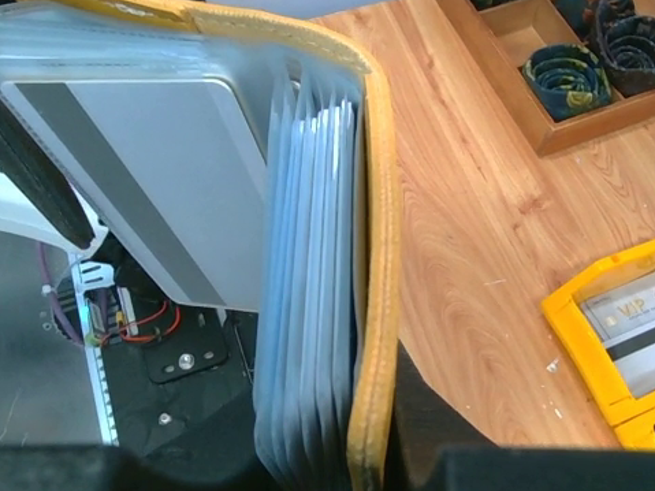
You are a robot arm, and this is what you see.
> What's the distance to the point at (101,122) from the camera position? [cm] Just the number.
13
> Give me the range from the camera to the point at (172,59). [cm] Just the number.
11
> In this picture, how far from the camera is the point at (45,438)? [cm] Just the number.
50
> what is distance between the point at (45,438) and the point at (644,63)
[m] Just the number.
0.69
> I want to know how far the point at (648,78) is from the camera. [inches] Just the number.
22
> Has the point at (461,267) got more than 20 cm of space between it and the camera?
yes
